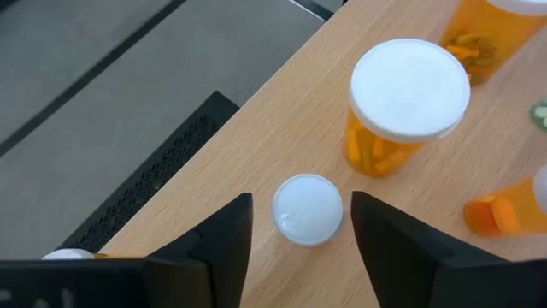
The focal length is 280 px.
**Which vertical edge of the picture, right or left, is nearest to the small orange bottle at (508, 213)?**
right

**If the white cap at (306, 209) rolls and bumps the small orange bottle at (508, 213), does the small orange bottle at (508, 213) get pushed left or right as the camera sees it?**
right

